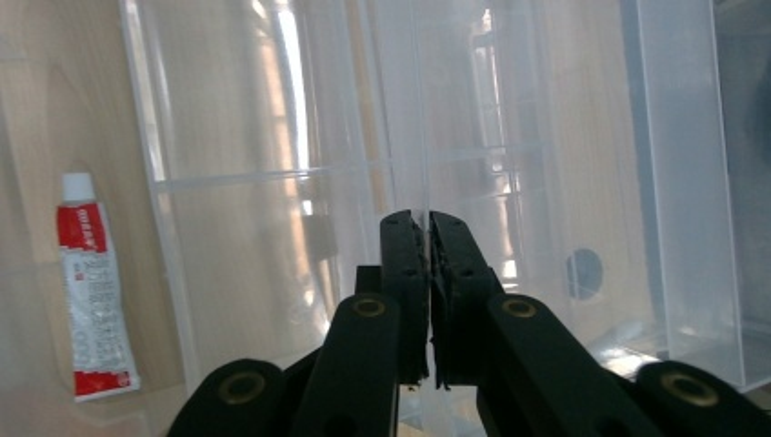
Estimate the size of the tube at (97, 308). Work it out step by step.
True span ≈ 13.4 cm
Edges: (83, 173), (107, 394)
Span in pixels = √((107 − 83)² + (394 − 173)²) = 222 px
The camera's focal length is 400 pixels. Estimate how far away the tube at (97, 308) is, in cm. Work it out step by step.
Depth = focal length × true span / span in pixels = 400 × 13.4 / 222 = 24.1 cm
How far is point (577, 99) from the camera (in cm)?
36.8
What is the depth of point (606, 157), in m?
0.379
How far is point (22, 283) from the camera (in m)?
0.229
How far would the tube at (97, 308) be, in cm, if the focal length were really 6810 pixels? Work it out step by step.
Depth = focal length × true span / span in pixels = 6810 × 13.4 / 222 = 411.1 cm
